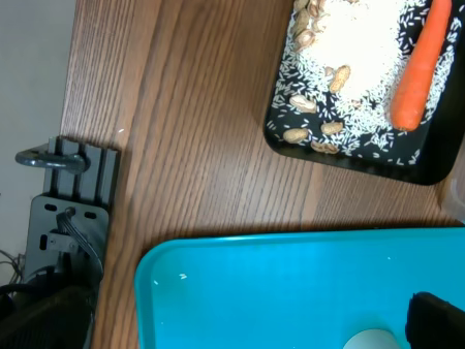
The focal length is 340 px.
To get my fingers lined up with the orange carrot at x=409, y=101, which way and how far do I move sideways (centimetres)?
14.9 cm to the right, more or less.
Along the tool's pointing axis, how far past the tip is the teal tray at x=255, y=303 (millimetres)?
209 mm along the approach axis.
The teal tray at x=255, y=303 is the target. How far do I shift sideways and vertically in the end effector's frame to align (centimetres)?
Shift 0.7 cm to the right and 20.9 cm down.
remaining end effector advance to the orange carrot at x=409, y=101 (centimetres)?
Still 24.3 cm.
